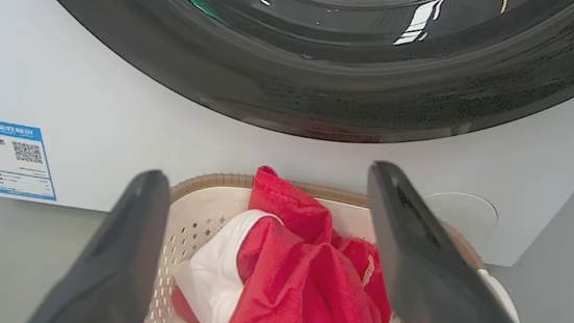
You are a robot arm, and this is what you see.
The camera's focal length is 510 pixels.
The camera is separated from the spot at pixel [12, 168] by 19.1 inches.
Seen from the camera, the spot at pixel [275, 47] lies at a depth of 13.4 inches.
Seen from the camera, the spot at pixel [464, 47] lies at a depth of 13.0 inches.
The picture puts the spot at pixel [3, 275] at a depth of 19.1 inches.
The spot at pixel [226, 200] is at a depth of 17.4 inches.
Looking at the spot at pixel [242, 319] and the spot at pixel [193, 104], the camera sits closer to the spot at pixel [242, 319].
